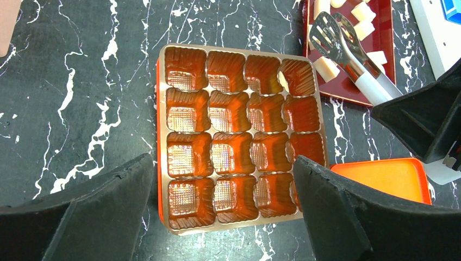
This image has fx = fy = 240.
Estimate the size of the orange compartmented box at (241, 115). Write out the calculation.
True size ~ 17.7 cm
Edges: (240, 50), (243, 225)
Apparent size = sqrt((243 - 240)**2 + (225 - 50)**2) = 175 px
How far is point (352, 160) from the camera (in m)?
0.35
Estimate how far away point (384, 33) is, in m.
0.40
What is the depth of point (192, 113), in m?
0.27
